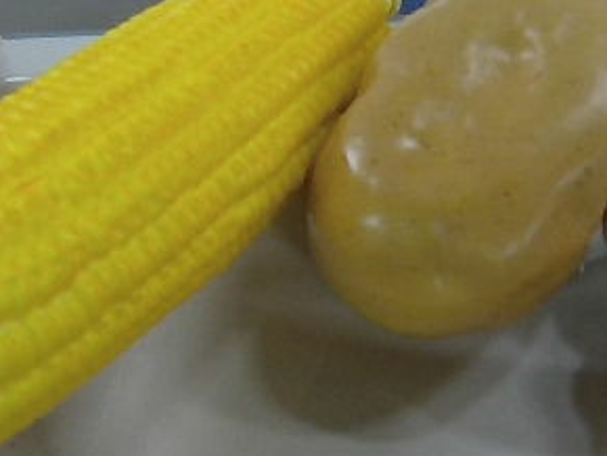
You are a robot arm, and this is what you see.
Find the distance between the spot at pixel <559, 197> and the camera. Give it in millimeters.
176 millimeters
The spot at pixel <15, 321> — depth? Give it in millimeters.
157 millimeters
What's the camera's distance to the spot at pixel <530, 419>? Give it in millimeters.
206 millimeters
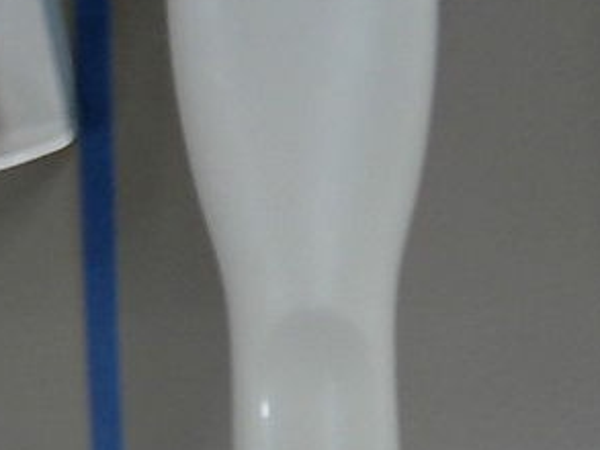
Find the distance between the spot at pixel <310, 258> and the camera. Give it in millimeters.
160 millimeters
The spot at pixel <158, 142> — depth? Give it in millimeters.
275 millimeters
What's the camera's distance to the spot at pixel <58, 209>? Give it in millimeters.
278 millimeters
